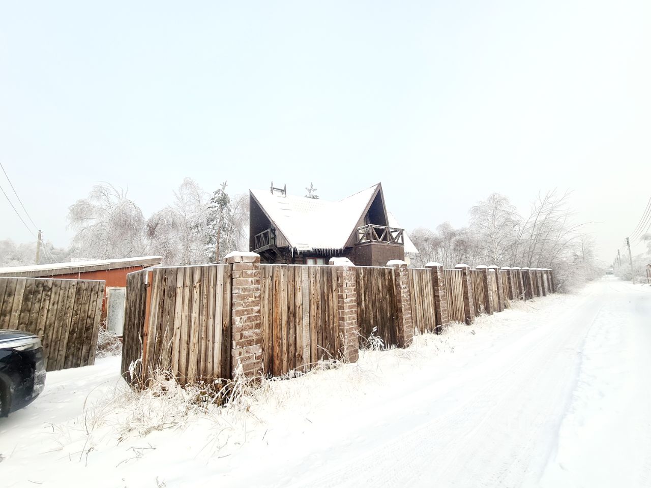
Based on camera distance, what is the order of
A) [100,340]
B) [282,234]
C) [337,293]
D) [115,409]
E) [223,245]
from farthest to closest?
1. [223,245]
2. [282,234]
3. [100,340]
4. [337,293]
5. [115,409]

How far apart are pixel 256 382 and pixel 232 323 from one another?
0.87m

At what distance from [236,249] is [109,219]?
9.85 metres

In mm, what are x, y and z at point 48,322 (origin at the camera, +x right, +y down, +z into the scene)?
(-6371, 1796, 6066)

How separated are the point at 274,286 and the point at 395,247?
12.7 metres

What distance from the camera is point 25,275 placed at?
24.9 ft

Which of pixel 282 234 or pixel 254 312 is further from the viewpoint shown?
pixel 282 234

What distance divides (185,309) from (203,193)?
2280 cm

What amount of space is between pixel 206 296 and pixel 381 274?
13.0 feet

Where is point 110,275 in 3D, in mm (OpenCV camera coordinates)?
(-7281, 1057, 8914)

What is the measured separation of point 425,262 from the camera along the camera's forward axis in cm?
3691

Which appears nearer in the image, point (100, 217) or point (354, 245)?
point (354, 245)

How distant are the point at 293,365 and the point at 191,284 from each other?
2.10 meters

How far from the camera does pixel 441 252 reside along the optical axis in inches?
1585

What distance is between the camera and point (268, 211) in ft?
49.5

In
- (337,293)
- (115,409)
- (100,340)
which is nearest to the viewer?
(115,409)

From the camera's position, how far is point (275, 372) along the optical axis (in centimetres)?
420

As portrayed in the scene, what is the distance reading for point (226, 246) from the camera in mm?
23719

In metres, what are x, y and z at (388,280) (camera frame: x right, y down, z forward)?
(1.54, 0.89, 6.45)

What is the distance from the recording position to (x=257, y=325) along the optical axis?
12.3ft

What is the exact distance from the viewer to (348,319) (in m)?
5.04

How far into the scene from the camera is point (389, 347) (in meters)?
6.09

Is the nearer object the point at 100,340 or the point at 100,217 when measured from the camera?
the point at 100,340
